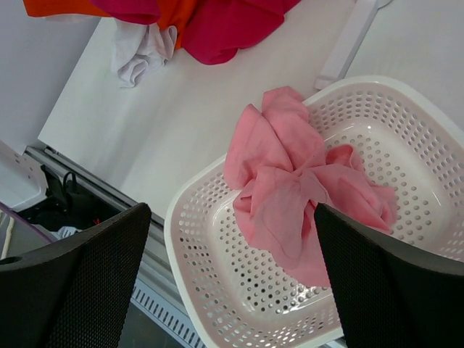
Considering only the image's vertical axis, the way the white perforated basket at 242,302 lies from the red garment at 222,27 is down.
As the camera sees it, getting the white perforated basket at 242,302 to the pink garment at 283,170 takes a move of 47 millimetres to the right, 185 millimetres up and 57 millimetres back.
